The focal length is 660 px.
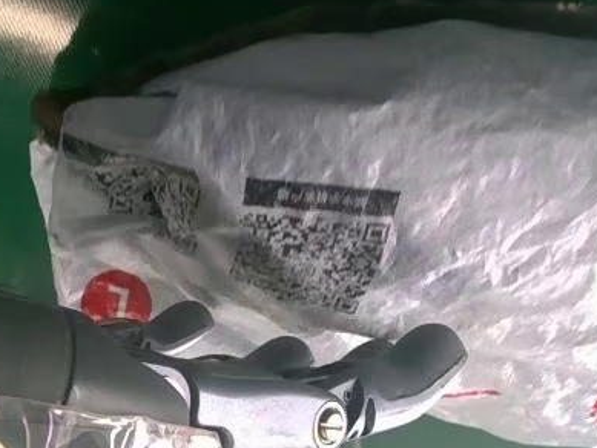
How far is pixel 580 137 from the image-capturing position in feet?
0.268

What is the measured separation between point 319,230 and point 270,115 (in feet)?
0.052

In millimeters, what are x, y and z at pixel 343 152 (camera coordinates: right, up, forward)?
(5, 9, 80)

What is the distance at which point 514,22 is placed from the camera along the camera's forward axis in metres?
0.094

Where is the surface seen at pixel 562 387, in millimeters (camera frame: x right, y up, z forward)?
(44, -27, 112)

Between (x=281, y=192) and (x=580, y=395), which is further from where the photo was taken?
(x=580, y=395)

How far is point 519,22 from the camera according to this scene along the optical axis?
9.4 cm

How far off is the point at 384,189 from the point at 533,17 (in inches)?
1.45

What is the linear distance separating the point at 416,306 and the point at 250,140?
34mm

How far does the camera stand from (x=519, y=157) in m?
0.081

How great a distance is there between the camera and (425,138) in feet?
0.262

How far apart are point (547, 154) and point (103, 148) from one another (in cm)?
5.8

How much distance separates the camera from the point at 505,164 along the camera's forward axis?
8.1 centimetres

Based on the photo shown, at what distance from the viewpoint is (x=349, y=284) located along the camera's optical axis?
90mm

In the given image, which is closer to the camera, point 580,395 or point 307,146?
point 307,146

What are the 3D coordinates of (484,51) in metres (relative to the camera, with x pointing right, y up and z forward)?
(0.024, 0.022, 0.084)

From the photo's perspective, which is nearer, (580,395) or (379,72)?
(379,72)

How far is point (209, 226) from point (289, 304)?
18 millimetres

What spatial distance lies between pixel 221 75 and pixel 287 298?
33 mm

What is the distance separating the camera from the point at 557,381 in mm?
111

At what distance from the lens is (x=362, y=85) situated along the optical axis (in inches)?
3.19
